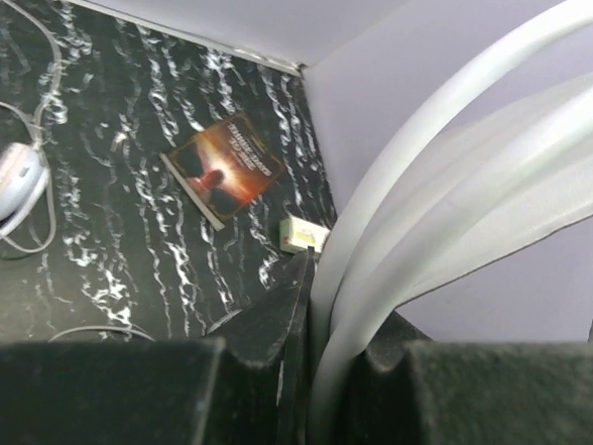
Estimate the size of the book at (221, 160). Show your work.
Physical size ≈ 14.5 cm
Edge pixels: (199, 131), (251, 200)
Size in the image = √((251 - 199)² + (200 - 131)²) = 86 px
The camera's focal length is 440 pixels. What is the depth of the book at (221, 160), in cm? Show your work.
Depth = focal length × physical size / size in the image = 440 × 14.5 / 86 = 74.2 cm
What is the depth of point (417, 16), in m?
0.88
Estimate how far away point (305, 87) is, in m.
1.02
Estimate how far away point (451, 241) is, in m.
0.08
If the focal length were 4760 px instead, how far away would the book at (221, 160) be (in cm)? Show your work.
Depth = focal length × physical size / size in the image = 4760 × 14.5 / 86 = 802.6 cm
